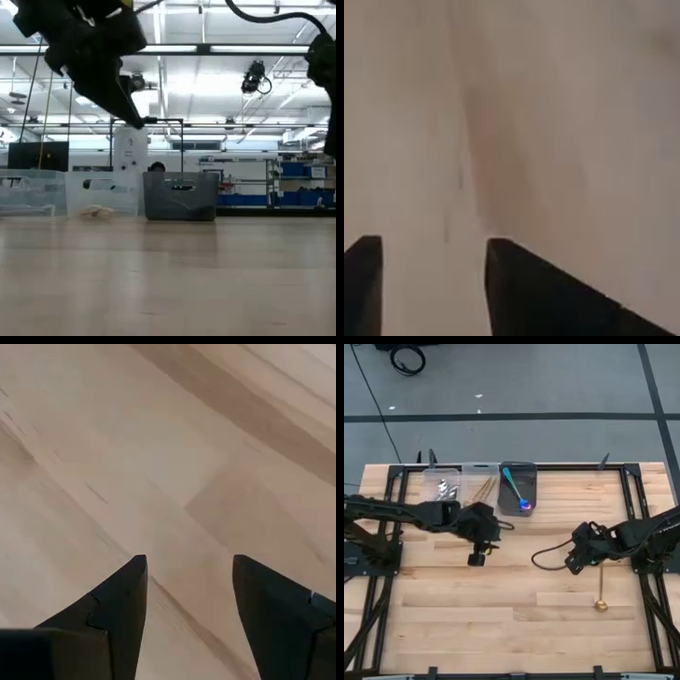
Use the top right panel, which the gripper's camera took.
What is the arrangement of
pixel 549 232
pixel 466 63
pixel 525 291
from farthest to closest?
pixel 466 63 > pixel 549 232 > pixel 525 291

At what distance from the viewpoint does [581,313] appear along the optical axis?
0.251 feet

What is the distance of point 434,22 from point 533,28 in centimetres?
4.8

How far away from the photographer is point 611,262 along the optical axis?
242 millimetres

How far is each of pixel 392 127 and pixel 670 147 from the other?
4.90 inches

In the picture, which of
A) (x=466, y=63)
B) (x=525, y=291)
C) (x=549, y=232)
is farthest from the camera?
(x=466, y=63)

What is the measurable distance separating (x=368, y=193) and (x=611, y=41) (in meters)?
0.137

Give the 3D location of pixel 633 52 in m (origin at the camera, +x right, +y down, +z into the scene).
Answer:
(0.055, -0.054, 0.277)

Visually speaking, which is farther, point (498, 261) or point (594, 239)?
point (594, 239)

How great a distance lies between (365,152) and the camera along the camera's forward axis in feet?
0.787

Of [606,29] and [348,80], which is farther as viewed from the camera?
[606,29]

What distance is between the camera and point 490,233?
0.237 m

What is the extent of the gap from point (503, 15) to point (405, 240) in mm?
121

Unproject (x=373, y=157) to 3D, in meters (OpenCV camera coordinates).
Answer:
(-0.062, -0.005, 0.240)

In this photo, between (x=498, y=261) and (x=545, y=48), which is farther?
(x=545, y=48)

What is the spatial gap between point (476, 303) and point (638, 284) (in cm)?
6.7

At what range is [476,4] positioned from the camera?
274mm

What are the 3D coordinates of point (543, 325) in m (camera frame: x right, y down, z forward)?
(0.004, 0.022, 0.079)

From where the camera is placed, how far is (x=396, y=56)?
25.8 cm

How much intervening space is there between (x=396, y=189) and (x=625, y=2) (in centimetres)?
14.6

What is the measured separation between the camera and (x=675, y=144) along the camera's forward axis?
10.40 inches

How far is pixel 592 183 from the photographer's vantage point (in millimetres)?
252

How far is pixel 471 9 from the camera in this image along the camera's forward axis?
27.2cm
